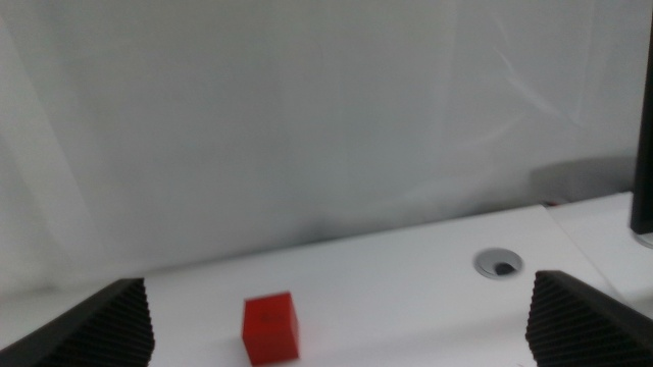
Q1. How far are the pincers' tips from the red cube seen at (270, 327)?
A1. 14.0 in

